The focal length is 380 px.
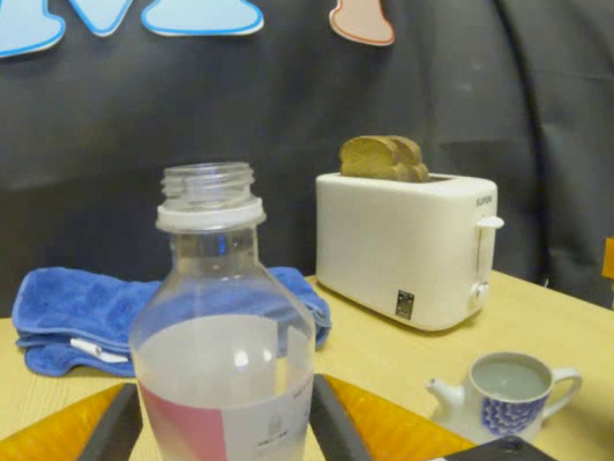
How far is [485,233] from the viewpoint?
0.371 meters

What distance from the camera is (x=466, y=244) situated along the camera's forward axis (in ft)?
1.191

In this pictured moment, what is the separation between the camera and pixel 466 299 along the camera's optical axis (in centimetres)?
38.2

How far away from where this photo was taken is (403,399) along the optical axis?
27.6 centimetres

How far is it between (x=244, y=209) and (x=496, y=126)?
691 mm

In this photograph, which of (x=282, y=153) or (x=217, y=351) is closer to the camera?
(x=217, y=351)

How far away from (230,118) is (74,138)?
0.194m

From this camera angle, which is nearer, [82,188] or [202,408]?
[202,408]

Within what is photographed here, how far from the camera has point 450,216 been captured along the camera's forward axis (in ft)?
1.150

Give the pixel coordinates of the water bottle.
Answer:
(227, 406)

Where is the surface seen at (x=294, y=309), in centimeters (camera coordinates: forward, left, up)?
(11.2, 0.3, -2.7)

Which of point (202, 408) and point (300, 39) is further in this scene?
point (300, 39)

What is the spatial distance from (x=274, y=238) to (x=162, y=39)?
33.2cm

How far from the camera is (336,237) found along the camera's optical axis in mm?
473

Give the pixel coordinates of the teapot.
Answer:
(508, 393)

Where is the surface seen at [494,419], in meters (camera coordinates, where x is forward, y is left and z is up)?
(0.169, -0.119, -0.120)

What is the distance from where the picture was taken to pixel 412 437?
0.097m

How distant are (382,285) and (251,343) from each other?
1.120 ft

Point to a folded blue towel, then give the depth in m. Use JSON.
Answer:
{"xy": [87, 329], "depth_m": 0.288}

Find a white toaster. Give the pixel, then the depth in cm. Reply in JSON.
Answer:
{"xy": [407, 250], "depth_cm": 38.3}

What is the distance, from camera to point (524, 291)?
1.571ft
